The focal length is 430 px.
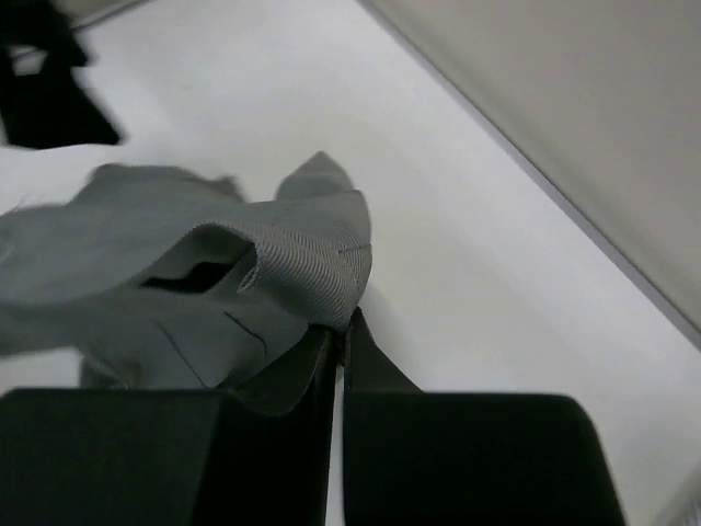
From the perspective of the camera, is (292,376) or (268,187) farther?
(268,187)

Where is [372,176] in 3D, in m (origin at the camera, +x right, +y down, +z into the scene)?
(0.016, -0.105, 0.544)

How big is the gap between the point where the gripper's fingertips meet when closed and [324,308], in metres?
0.02

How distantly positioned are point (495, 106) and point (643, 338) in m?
0.34

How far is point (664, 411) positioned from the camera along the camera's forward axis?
1.580ft

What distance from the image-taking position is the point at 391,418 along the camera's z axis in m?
0.03

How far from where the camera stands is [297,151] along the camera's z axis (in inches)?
21.52

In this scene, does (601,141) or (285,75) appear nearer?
(601,141)

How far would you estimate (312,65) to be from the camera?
0.59m

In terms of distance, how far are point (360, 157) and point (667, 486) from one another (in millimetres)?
506

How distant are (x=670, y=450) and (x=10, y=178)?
81.7cm

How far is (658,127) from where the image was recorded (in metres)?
0.41

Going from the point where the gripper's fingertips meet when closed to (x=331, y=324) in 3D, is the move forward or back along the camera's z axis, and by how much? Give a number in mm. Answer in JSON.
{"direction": "back", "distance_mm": 26}

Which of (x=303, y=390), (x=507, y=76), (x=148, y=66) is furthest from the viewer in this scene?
(x=148, y=66)

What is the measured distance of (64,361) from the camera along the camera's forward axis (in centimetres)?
44.5

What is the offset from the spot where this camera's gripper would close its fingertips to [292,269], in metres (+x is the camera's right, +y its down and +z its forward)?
(-0.013, -0.017, -0.028)

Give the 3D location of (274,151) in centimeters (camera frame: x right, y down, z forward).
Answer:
(-10.9, -13.7, 54.4)

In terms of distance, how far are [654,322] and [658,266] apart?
2.71 inches

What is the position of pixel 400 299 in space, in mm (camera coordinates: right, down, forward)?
(46, 46, 497)

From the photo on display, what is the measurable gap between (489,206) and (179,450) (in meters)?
0.55

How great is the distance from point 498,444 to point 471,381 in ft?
1.55

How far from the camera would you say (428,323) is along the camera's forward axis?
49.1 cm

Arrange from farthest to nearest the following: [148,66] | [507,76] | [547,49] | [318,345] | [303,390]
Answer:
[148,66] → [507,76] → [547,49] → [318,345] → [303,390]

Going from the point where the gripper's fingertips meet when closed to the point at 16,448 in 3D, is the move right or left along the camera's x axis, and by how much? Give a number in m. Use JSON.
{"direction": "left", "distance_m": 0.019}

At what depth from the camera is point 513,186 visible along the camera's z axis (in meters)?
0.56

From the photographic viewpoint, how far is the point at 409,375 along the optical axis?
0.47m

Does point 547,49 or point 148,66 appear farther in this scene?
point 148,66
